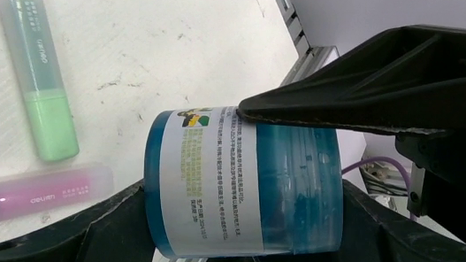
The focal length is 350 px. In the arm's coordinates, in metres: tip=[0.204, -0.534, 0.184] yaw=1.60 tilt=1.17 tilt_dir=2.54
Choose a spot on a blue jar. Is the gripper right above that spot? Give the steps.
Blue jar: at (296, 164)
Going straight down, the gripper lands at: (71, 163)
Error right in the image ≈ -0.011 m (measured parallel to the ground, though from here the point appears right of the landing spot)
Error up in the image ≈ 0.011 m
Image right, in the arm's axes = (cos(yaw), sin(yaw)) = (cos(1.60), sin(1.60)) = (-0.029, 1.000)
Image up, in the arm's axes = (-sin(yaw), cos(yaw)) = (-1.000, -0.029)
Move = error right × image right + error up × image up = -0.011 × (-0.029, 1.000) + 0.011 × (-1.000, -0.029) = (-0.011, -0.011) m
Target = tip + move = (0.204, -0.534) + (-0.011, -0.011) = (0.193, -0.545) m
Length of the move = √((-0.011)² + (-0.011)²) = 0.016 m
Lined up (within 0.02 m)? 0.016 < 0.02, so yes
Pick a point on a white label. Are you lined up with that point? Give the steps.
White label: at (208, 151)
Going straight down, the gripper lands at: (71, 163)
Error right in the image ≈ -0.027 m (measured parallel to the ground, though from here the point appears right of the landing spot)
Error up in the image ≈ 0.016 m
Image right, in the arm's axes = (cos(yaw), sin(yaw)) = (cos(1.60), sin(1.60)) = (-0.029, 1.000)
Image up, in the arm's axes = (-sin(yaw), cos(yaw)) = (-1.000, -0.029)
Move = error right × image right + error up × image up = -0.027 × (-0.029, 1.000) + 0.016 × (-1.000, -0.029) = (-0.015, -0.027) m
Target = tip + move = (0.204, -0.534) + (-0.015, -0.027) = (0.189, -0.561) m
Length of the move = √((-0.015)² + (-0.027)²) = 0.031 m
Lined up (within 0.02 m)? 0.031 ≥ 0.02, so no
